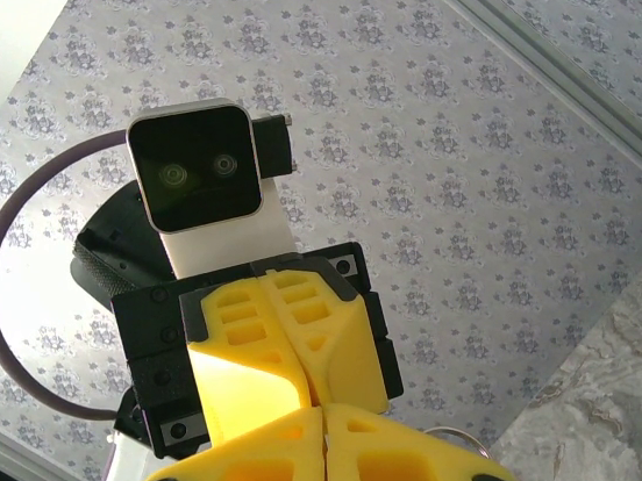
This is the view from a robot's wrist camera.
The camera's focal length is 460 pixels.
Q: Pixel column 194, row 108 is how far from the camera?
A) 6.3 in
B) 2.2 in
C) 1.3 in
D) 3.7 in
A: A
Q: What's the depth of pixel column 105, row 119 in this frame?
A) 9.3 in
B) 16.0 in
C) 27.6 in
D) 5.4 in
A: C
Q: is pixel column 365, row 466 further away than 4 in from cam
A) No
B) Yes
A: A
